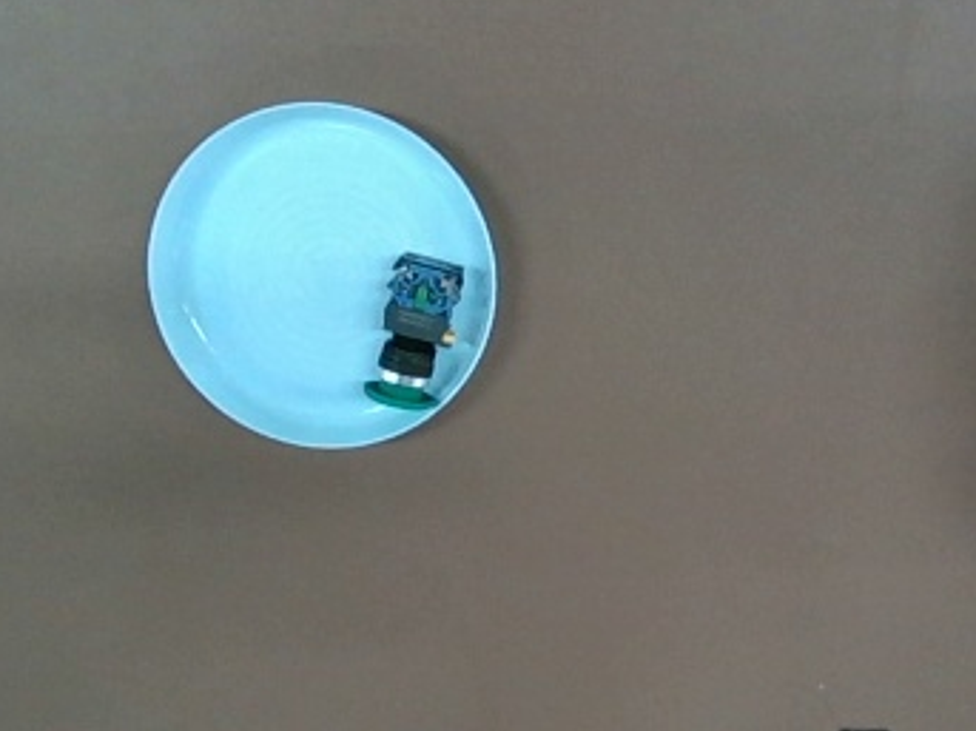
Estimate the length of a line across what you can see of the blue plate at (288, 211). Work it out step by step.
Actual size: about 18.3 cm
Edge pixels: (322, 103), (322, 447)
Size in the image = 447 - 103 = 344 px
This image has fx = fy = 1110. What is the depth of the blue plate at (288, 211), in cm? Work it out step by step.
Distance = focal length * actual size / size in the image = 1110 * 18.3 / 344 = 59.0 cm
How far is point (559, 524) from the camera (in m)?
0.621
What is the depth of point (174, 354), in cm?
58.9
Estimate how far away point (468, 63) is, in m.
0.570
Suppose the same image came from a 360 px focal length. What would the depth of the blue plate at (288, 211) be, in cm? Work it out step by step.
Distance = focal length * actual size / size in the image = 360 * 18.3 / 344 = 19.2 cm
